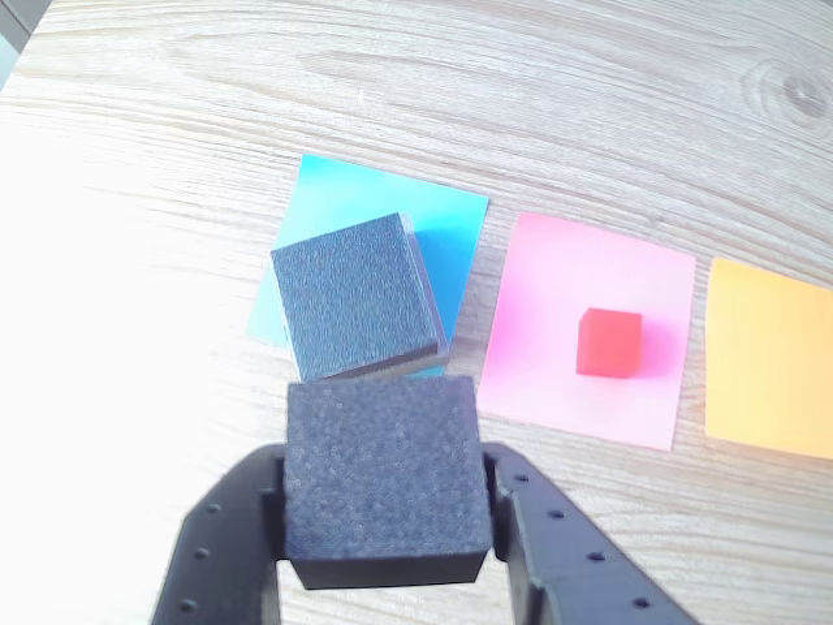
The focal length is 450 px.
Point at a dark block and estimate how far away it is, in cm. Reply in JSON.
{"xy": [379, 457], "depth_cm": 11.0}
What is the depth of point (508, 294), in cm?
31.5
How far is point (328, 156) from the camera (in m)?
0.340
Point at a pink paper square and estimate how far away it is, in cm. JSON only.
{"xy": [561, 379], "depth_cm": 30.1}
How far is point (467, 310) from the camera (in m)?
0.313
